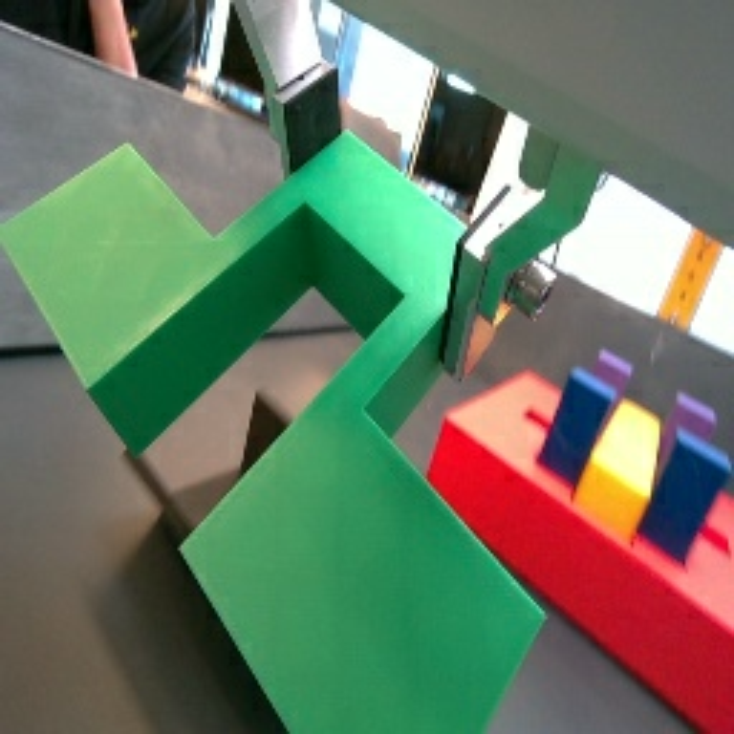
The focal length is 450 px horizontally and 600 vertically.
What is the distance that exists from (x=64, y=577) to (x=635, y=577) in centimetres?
31.2

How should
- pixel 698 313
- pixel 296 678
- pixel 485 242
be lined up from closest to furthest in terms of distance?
pixel 296 678, pixel 485 242, pixel 698 313

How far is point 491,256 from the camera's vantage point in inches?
3.88

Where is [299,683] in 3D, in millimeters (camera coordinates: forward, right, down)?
(77, -10, 41)

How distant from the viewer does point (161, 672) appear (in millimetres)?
182

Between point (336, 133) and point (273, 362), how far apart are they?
31.9 centimetres

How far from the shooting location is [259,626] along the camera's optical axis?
8.1cm

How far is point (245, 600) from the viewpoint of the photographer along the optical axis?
0.08 metres

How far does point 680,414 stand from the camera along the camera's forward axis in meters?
0.39

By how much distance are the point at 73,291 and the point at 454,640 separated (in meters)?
0.11

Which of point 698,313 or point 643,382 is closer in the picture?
point 643,382

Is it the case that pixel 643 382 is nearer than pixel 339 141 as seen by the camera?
No

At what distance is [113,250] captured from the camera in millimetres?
120

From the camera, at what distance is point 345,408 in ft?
0.33

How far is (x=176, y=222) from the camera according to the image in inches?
4.91

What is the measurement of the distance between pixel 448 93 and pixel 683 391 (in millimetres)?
3655

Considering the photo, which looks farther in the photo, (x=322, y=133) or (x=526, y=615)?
(x=322, y=133)

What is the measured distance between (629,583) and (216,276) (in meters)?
0.28

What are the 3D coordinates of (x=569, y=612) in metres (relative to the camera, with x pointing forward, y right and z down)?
(0.296, 0.140, 0.123)

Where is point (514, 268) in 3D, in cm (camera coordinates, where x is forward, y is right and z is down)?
(9.8, 3.4, -1.6)

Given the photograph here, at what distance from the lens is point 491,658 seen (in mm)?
79

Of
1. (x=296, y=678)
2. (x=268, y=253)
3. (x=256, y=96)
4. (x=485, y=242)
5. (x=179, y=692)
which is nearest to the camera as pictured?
(x=296, y=678)

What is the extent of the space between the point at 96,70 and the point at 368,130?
77.6 cm
